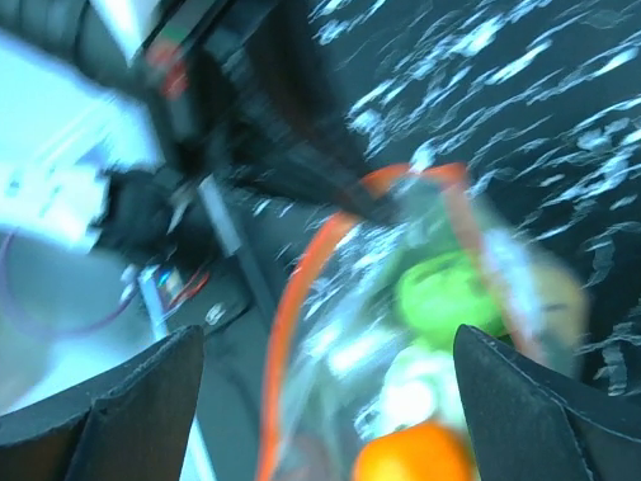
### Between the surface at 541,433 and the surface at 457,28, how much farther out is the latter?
437 millimeters

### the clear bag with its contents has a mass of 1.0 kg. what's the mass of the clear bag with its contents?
1.0 kg

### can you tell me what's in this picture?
a blurry close-up of a clear bag with an orange edge holding green, white and orange round items on a dark marbled surface, with black robot parts around it.

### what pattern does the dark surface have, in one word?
marbled

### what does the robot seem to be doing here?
handling a clear bag of items

